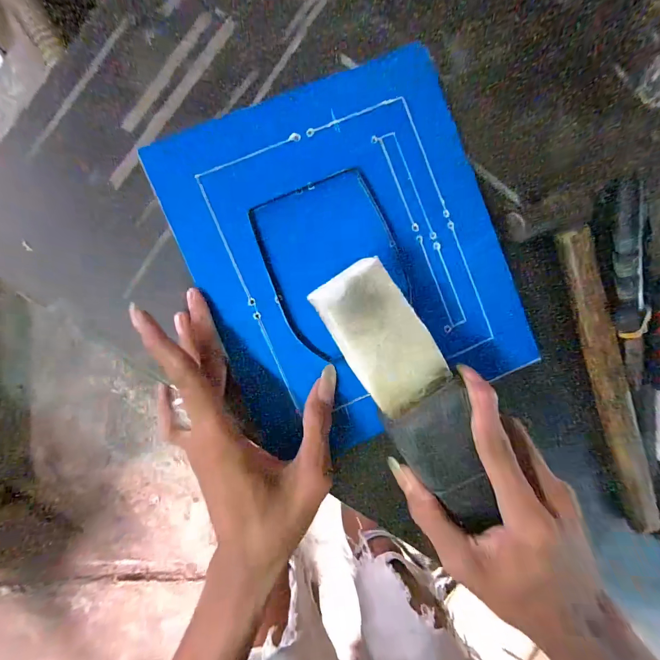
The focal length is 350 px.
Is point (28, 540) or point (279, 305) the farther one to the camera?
point (28, 540)

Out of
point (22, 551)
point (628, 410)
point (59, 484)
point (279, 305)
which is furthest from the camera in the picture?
point (22, 551)

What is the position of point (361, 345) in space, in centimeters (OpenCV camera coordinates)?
(1.8, 0.9, 19.6)

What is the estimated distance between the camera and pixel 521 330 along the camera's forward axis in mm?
255

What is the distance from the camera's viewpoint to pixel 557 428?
0.298 m

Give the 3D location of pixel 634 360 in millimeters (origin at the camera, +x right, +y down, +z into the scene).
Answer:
(234, 23, 267)

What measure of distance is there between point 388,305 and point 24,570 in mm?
1577

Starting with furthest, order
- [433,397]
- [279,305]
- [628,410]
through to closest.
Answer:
[628,410]
[279,305]
[433,397]

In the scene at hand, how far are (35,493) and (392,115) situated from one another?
1434 millimetres

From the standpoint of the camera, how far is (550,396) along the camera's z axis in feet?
0.974

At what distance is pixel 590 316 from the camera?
26.3cm

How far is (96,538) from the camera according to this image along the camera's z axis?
1035 millimetres

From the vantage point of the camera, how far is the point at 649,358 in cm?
27.5

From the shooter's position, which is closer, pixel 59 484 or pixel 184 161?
pixel 184 161

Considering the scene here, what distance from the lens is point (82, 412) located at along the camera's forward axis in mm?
1070

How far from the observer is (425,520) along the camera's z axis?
0.216 metres

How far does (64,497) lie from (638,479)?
4.312ft

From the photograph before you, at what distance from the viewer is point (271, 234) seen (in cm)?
23.2

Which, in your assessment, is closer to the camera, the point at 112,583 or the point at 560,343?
the point at 560,343

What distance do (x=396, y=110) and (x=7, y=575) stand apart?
162.6cm

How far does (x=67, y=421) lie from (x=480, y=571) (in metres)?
1.244

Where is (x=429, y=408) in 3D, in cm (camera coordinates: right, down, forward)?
(5.9, 4.7, 20.8)

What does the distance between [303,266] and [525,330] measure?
0.168 metres
